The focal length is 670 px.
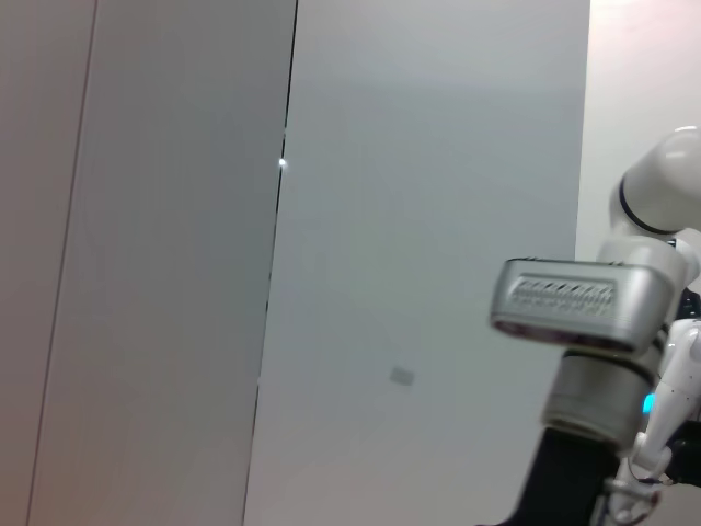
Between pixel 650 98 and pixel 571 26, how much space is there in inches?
51.52

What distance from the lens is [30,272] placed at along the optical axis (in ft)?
1.657

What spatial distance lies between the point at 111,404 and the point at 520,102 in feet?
1.960

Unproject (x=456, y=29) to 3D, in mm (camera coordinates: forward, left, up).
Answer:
(873, -146, 308)

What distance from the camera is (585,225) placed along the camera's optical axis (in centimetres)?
204.9

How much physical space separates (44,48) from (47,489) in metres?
0.343

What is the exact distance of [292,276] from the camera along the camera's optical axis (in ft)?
2.948

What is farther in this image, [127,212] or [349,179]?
[349,179]

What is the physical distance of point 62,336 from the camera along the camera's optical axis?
54.2 centimetres

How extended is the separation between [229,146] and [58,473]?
396 mm

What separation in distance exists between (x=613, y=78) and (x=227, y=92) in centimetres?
158.8

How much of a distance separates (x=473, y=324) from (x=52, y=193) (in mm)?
522

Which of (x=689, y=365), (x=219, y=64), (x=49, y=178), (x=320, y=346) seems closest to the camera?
(x=49, y=178)

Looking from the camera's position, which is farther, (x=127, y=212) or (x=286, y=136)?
(x=286, y=136)

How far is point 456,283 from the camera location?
850mm

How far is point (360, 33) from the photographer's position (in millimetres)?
901

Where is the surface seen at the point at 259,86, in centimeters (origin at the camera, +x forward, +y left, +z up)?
(83.9, 10.6, 22.6)

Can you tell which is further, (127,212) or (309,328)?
(309,328)

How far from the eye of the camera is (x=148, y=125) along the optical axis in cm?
62.8

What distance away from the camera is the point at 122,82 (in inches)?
23.17

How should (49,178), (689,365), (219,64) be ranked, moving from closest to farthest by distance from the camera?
(49,178)
(219,64)
(689,365)

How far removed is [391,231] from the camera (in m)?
0.873

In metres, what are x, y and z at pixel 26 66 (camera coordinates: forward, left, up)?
(0.486, 0.228, 0.144)
